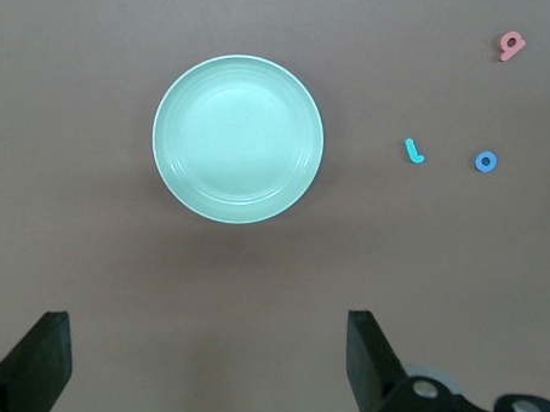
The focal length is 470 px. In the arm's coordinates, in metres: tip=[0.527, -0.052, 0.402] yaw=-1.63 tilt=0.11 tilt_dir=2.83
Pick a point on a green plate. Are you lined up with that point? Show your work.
Green plate: pixel (238, 129)
Spot straight below the gripper: (240, 129)
Error right in the image ≈ -0.004 m
Error up in the image ≈ 0.001 m
Image right, in the arm's axes = (cos(yaw), sin(yaw)) = (cos(-1.63), sin(-1.63)) = (-0.059, -0.998)
Image up, in the arm's axes = (-sin(yaw), cos(yaw)) = (0.998, -0.059)
Move = error right × image right + error up × image up = -0.004 × (-0.059, -0.998) + 0.001 × (0.998, -0.059) = (0.001, 0.004) m
New position = tip + move = (0.527, -0.052) + (0.001, 0.004) = (0.528, -0.048) m
Distance to move = √(0.001² + 0.004²) = 0.004 m
Lined up (within 0.02 m)? 0.004 < 0.02, so yes
